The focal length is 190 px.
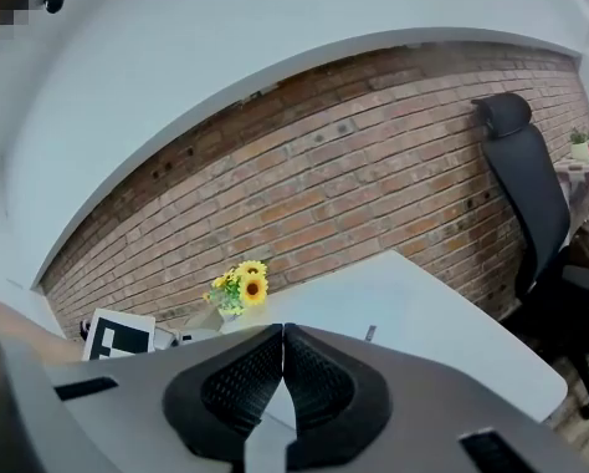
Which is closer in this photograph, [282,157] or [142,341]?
[142,341]

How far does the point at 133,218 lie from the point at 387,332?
1.006m

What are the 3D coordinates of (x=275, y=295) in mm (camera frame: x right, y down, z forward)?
(-69, 216, 665)

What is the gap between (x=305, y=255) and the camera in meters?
0.655

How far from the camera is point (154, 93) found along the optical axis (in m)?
0.438

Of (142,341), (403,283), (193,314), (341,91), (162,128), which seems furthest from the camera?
(193,314)

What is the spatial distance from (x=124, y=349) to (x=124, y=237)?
2.854ft

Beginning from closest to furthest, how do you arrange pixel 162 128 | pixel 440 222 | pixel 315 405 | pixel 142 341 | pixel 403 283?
pixel 315 405, pixel 142 341, pixel 403 283, pixel 162 128, pixel 440 222

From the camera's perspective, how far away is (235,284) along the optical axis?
53.9 centimetres

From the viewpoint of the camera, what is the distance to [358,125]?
55.6 cm

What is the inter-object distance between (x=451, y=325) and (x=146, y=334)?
16.65 inches

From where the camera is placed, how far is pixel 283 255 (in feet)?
2.168

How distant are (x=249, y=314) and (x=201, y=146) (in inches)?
24.50

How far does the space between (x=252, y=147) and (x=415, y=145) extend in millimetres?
563

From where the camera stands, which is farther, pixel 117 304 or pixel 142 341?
pixel 117 304

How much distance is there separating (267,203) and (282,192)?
0.209 ft

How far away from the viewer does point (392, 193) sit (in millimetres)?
591

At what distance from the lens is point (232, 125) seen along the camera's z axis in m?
0.583

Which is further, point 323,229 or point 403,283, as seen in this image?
point 323,229

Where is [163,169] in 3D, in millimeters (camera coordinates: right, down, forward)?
(-523, -267, 631)

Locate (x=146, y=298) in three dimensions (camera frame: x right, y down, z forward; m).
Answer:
(-0.738, 0.311, 0.759)

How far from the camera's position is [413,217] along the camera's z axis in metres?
0.598

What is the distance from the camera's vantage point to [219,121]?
58.2 centimetres
